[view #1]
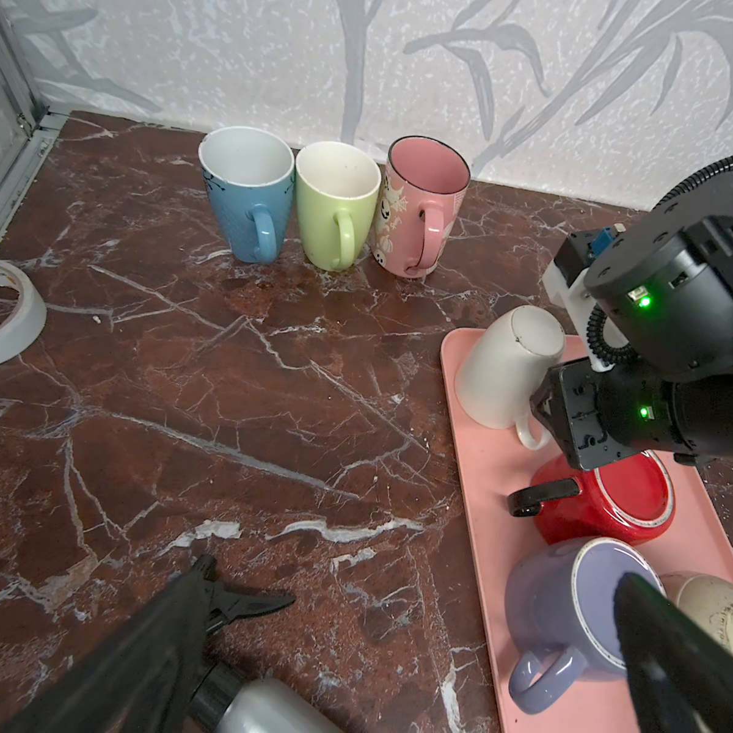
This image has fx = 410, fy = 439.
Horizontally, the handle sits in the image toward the right.
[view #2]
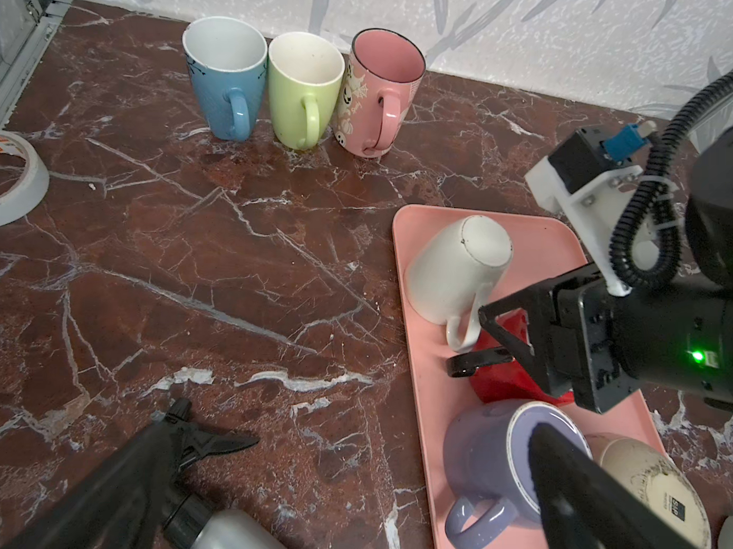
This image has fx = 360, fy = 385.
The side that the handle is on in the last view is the left.
